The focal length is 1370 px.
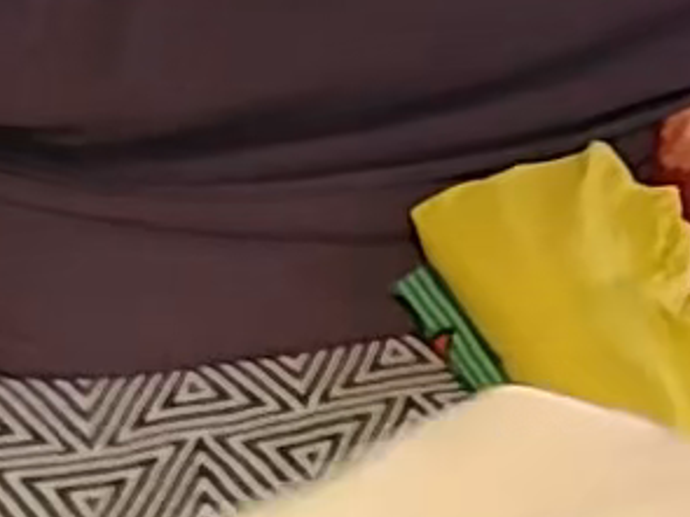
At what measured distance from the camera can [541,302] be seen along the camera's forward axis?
0.928 m

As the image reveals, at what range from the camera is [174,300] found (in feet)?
3.260

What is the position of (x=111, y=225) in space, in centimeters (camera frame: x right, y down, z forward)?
(-17.1, -2.4, 99.0)

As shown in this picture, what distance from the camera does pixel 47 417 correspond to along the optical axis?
3.113 feet

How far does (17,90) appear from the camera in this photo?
955 millimetres

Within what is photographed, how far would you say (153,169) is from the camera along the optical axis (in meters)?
0.991

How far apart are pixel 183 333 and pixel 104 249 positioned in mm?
84

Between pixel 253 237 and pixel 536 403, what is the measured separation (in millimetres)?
630

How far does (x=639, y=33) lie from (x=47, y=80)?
0.446 m

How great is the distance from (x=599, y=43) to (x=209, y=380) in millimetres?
388

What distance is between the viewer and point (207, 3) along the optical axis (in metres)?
0.965

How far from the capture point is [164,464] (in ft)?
3.024

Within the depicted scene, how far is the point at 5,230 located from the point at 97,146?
0.090m

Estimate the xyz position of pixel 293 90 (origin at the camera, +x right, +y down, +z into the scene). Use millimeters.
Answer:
(-38, -124, 995)

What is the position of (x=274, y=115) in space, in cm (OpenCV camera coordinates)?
(-5.2, -10.5, 99.8)

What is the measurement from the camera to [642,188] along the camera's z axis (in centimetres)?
102.2

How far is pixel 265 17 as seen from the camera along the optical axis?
0.974 metres
